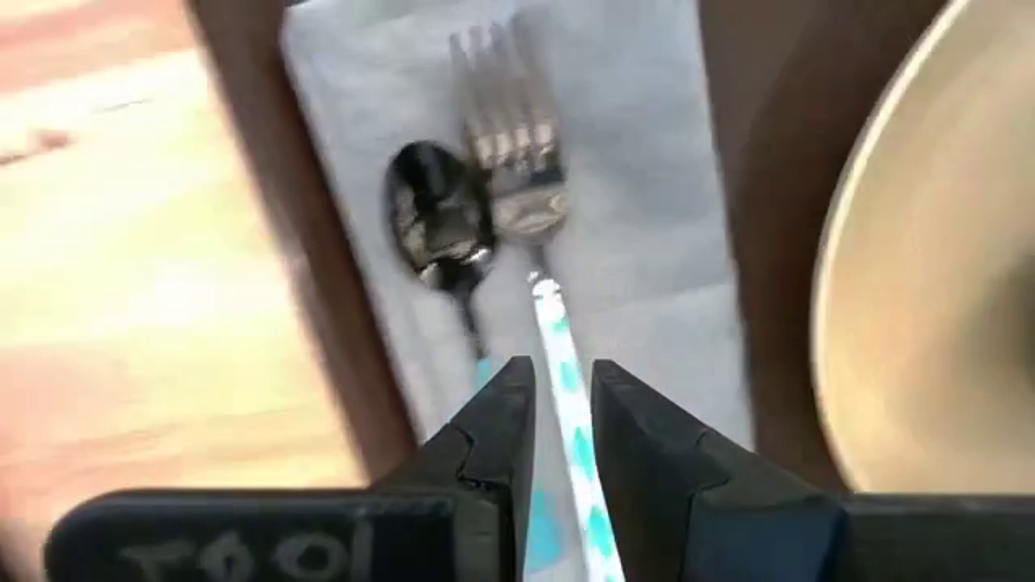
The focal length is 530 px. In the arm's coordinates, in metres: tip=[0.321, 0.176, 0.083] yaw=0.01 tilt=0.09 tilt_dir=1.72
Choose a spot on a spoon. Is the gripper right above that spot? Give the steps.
Spoon: at (437, 219)
Where the gripper would land: (554, 298)
Error right in the image ≈ -0.037 m
Error up in the image ≈ 0.027 m
Image right, in the arm's axes = (cos(yaw), sin(yaw)) = (cos(0.01), sin(0.01)) = (1.000, 0.010)
Image up, in the arm's axes = (-sin(yaw), cos(yaw)) = (-0.010, 1.000)
Move = error right · image right + error up · image up = -0.037 · (1.000, 0.010) + 0.027 · (-0.010, 1.000) = (-0.037, 0.027) m
Target = tip + move = (0.321, 0.176) + (-0.037, 0.027) = (0.284, 0.203) m
Distance to move = √((-0.037)² + 0.027²) = 0.046 m
Lined up (within 0.02 m)? 0.046 ≥ 0.02, so no
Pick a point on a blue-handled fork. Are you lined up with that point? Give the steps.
Blue-handled fork: at (518, 160)
Where the gripper would land: (554, 298)
Error right in the image ≈ -0.013 m
Error up in the image ≈ 0.045 m
Image right, in the arm's axes = (cos(yaw), sin(yaw)) = (cos(0.01), sin(0.01)) = (1.000, 0.010)
Image up, in the arm's axes = (-sin(yaw), cos(yaw)) = (-0.010, 1.000)
Move = error right · image right + error up · image up = -0.013 · (1.000, 0.010) + 0.045 · (-0.010, 1.000) = (-0.013, 0.045) m
Target = tip + move = (0.321, 0.176) + (-0.013, 0.045) = (0.308, 0.221) m
Distance to move = √((-0.013)² + 0.045²) = 0.047 m
Lined up (within 0.02 m)? 0.047 ≥ 0.02, so no
